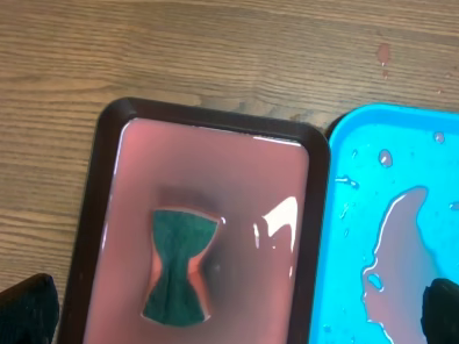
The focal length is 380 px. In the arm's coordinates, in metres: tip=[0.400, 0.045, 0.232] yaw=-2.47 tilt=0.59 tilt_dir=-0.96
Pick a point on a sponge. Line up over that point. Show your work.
Sponge: at (178, 267)
Where the gripper would land: (227, 236)
Offset right in the picture ≈ -0.039 m
Offset up in the picture ≈ -0.024 m
Picture right, in the arm's axes = (cos(yaw), sin(yaw)) = (cos(-2.47), sin(-2.47)) = (-0.783, -0.622)
Picture up, in the arm's axes = (-sin(yaw), cos(yaw)) = (0.622, -0.783)
Move = offset right × picture right + offset up × picture up = -0.039 × (-0.783, -0.622) + (-0.024) × (0.622, -0.783) = (0.016, 0.043) m
Goal = tip + move = (0.400, 0.045) + (0.016, 0.043) = (0.416, 0.088) m
Length of the move = √(0.016² + 0.043²) = 0.046 m
Lined up before the move (within 0.02 m)? 0.046 ≥ 0.02, so no
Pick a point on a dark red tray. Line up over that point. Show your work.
Dark red tray: at (239, 335)
Where the gripper would land: (227, 236)
Offset right in the picture ≈ 0.010 m
Offset up in the picture ≈ -0.082 m
Picture right, in the arm's axes = (cos(yaw), sin(yaw)) = (cos(-2.47), sin(-2.47)) = (-0.783, -0.622)
Picture up, in the arm's axes = (-sin(yaw), cos(yaw)) = (0.622, -0.783)
Move = offset right × picture right + offset up × picture up = 0.010 × (-0.783, -0.622) + (-0.082) × (0.622, -0.783) = (-0.059, 0.058) m
Goal = tip + move = (0.400, 0.045) + (-0.059, 0.058) = (0.341, 0.103) m
Length of the move = √((-0.059)² + 0.058²) = 0.083 m
Lined up before the move (within 0.02 m)? 0.083 ≥ 0.02, so no
